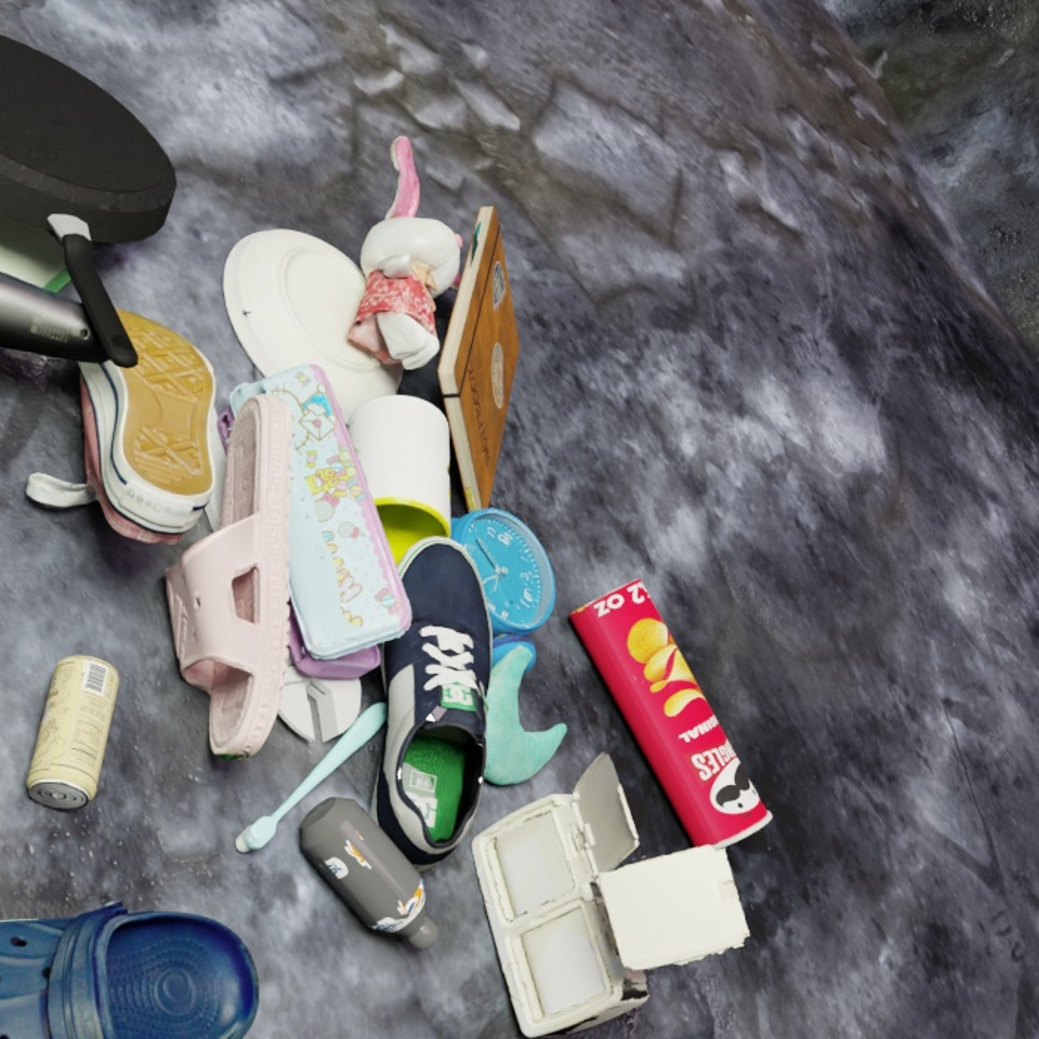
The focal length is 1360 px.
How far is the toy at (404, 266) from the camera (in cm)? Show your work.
Edge pixels: (409, 139), (351, 344)
Real span across the view ≈ 17.3 cm
Span in the image = √((409 − 351)² + (344 − 139)²) = 213 px
Distance from the camera = focal length × real span / span in the image = 1360 × 17.3 / 213 = 110.5 cm
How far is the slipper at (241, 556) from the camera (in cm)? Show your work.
Edge pixels: (245, 402), (238, 757)
Real span across the view ≈ 22.3 cm
Span in the image = √((245 − 238)² + (757 − 402)²) = 355 px
Distance from the camera = focal length × real span / span in the image = 1360 × 22.3 / 355 = 85.4 cm
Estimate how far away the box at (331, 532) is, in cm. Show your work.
Edge pixels: (280, 371), (359, 654)
Real span across the view ≈ 20.1 cm
Span in the image = √((359 − 280)² + (654 − 371)²) = 294 px
Distance from the camera = focal length × real span / span in the image = 1360 × 20.1 / 294 = 93.0 cm
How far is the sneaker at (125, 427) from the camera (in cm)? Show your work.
Edge pixels: (190, 344), (109, 526)
Real span across the view ≈ 12.8 cm
Span in the image = √((190 − 109)² + (526 − 344)²) = 199 px
Distance from the camera = focal length × real span / span in the image = 1360 × 12.8 / 199 = 87.5 cm
